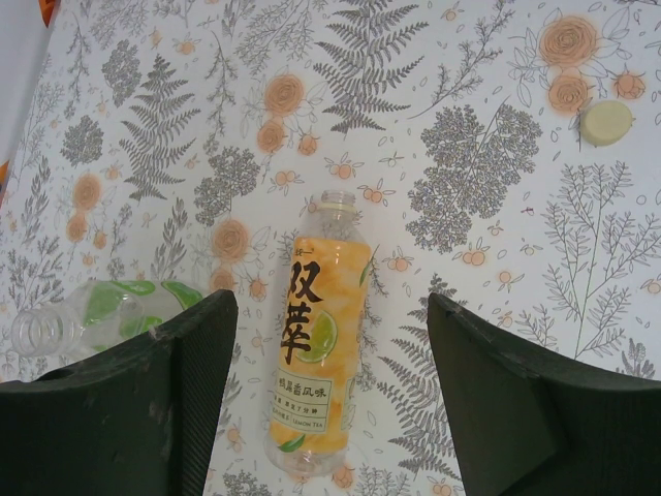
relative to the slim bottle at column 106, row 312, is the yellow-labelled bottle at column 313, row 410 down or up in the photo
(A) up (B) down
=> B
Does the yellow-labelled bottle at column 313, row 410 measure less than 9.8 cm in width?
(A) No (B) Yes
=> B
Which is it in the photo: is the slim bottle at column 106, row 312 to the left or to the right of the yellow-labelled bottle at column 313, row 410?
(A) right (B) left
=> B
